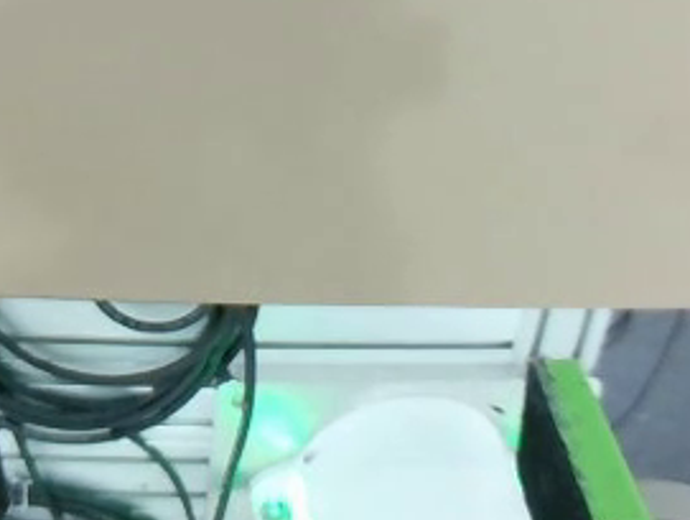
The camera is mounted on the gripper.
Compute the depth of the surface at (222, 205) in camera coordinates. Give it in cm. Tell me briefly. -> 31.1 centimetres from the camera.
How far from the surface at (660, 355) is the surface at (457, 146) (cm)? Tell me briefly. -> Straight line: 140.6 centimetres.
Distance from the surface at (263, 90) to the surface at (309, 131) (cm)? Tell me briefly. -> approx 2.1 centimetres
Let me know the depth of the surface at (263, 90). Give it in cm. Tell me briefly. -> 29.2 centimetres.
